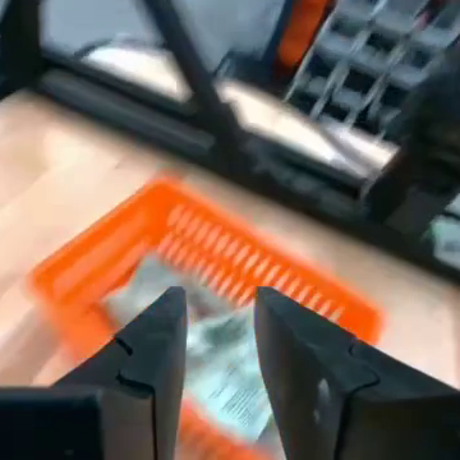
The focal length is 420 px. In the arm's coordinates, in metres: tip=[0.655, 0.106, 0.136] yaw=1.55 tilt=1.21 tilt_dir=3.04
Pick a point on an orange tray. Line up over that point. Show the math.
Orange tray: pixel (166, 222)
Where the gripper would land: below the image
Error right in the image ≈ -0.003 m
Error up in the image ≈ 0.129 m
Image right, in the arm's axes = (cos(yaw), sin(yaw)) = (cos(1.55), sin(1.55)) = (0.021, 1.000)
Image up, in the arm's axes = (-sin(yaw), cos(yaw)) = (-1.000, 0.021)
Move = error right · image right + error up · image up = -0.003 · (0.021, 1.000) + 0.129 · (-1.000, 0.021) = (-0.129, 0.000) m
Target = tip + move = (0.655, 0.106) + (-0.129, 0.000) = (0.526, 0.106) m
Distance to move = √((-0.129)² + 0.000²) = 0.129 m
Lined up before the move (within 0.02 m)? 0.129 ≥ 0.02, so no
